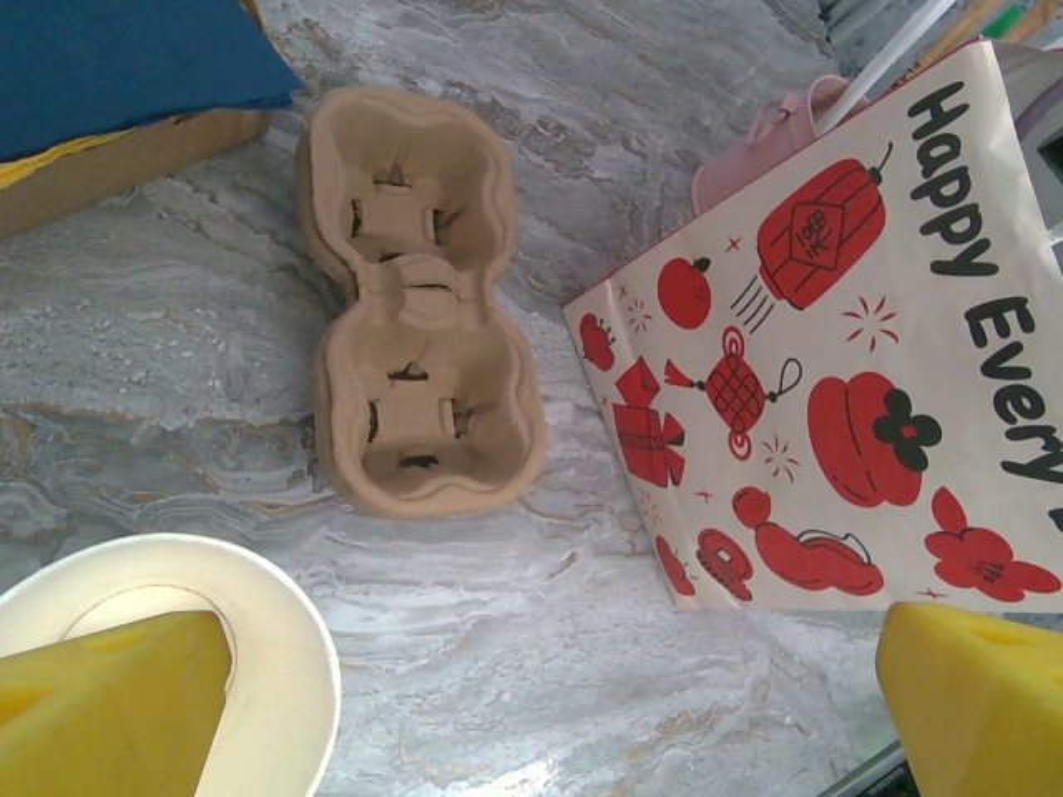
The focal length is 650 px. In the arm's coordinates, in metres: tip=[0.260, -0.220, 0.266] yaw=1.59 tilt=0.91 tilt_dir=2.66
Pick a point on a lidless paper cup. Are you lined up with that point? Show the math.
Lidless paper cup: pixel (291, 638)
Spot straight below the gripper: (265, 623)
Gap right in the picture ≈ -0.010 m, ignoring height (the point only appears right of the landing spot because of the viewpoint)
Gap up in the picture ≈ -0.003 m
Picture right, in the arm's axes = (cos(yaw), sin(yaw)) = (cos(1.59), sin(1.59)) = (-0.019, 1.000)
Picture up, in the arm's axes = (-sin(yaw), cos(yaw)) = (-1.000, -0.019)
Move = gap right · picture right + gap up · picture up = -0.010 · (-0.019, 1.000) + (-0.003) · (-1.000, -0.019) = (0.003, -0.010) m
Goal = tip + move = (0.260, -0.220) + (0.003, -0.010) = (0.263, -0.230) m
Distance to move = √(0.003² + (-0.010)²) = 0.010 m
Lined up (within 0.02 m)? 0.010 < 0.02, so yes
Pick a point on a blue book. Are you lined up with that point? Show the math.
Blue book: pixel (117, 68)
Spot straight below the gripper: (265, 623)
Gap right in the picture ≈ -0.093 m
Gap up in the picture ≈ 0.212 m
Picture right, in the arm's axes = (cos(yaw), sin(yaw)) = (cos(1.59), sin(1.59)) = (-0.019, 1.000)
Picture up, in the arm's axes = (-sin(yaw), cos(yaw)) = (-1.000, -0.019)
Move = gap right · picture right + gap up · picture up = -0.093 · (-0.019, 1.000) + 0.212 · (-1.000, -0.019) = (-0.210, -0.097) m
Goal = tip + move = (0.260, -0.220) + (-0.210, -0.097) = (0.050, -0.317) m
Distance to move = √((-0.210)² + (-0.097)²) = 0.231 m
Lined up (within 0.02 m)? 0.231 ≥ 0.02, so no
